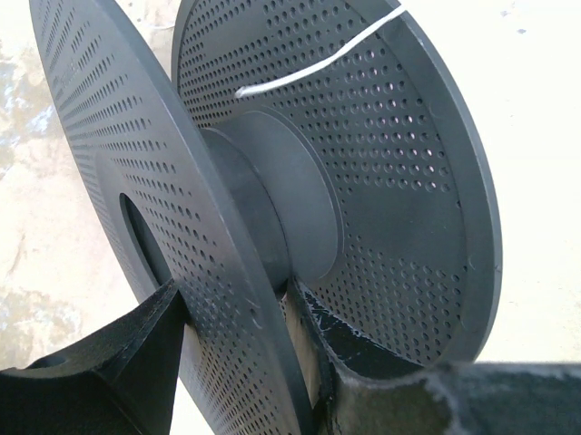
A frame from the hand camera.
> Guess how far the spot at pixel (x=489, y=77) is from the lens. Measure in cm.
30.2 cm
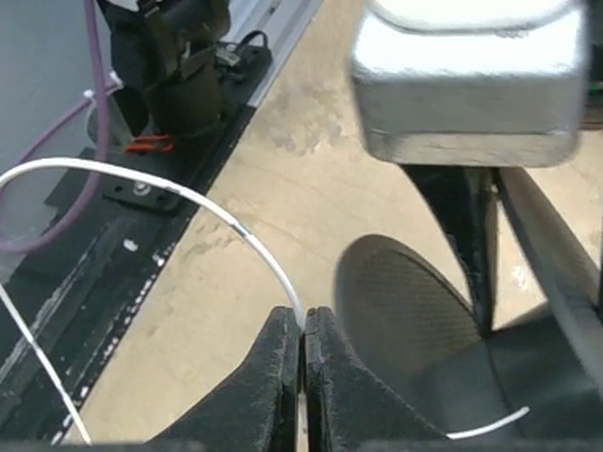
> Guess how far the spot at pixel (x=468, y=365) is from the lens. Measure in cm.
26.4 cm
